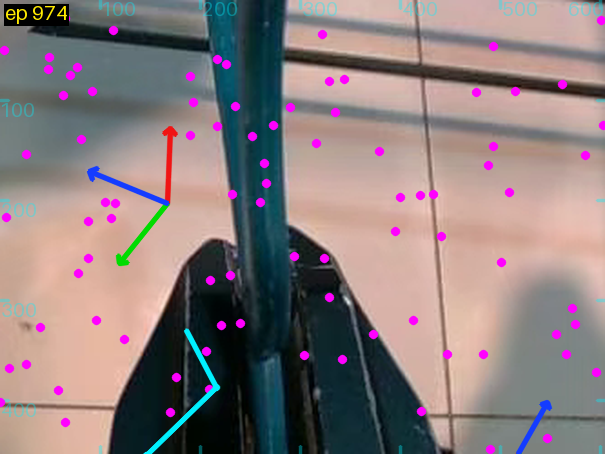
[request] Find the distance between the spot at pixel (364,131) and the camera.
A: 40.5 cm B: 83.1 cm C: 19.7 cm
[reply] B
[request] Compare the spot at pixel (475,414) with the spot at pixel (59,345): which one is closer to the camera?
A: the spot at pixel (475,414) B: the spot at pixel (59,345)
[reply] B
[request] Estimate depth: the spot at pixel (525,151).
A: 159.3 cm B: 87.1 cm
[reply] B
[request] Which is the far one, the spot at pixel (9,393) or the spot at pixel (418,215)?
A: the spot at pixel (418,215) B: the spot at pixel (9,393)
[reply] A
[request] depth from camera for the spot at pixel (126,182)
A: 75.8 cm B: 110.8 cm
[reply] A
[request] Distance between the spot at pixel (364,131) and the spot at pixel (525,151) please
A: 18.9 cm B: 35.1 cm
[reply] A
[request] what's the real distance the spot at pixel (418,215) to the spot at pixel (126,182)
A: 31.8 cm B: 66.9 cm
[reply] A
